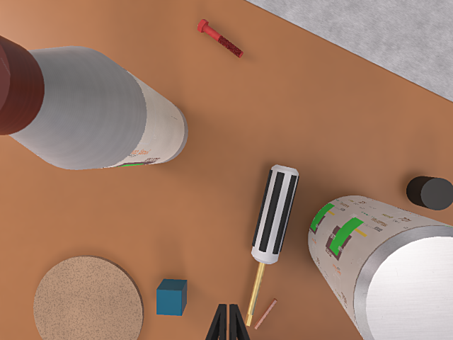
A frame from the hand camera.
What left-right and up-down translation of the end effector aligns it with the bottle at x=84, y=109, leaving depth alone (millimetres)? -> left by 54 / up by 85
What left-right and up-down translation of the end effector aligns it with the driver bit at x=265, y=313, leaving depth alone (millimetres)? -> right by 32 / down by 66
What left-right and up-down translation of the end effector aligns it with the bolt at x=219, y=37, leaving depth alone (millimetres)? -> left by 8 / up by 165
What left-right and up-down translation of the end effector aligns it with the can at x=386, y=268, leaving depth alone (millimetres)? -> right by 73 / up by 16
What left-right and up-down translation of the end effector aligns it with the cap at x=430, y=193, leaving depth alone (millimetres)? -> right by 152 / up by 41
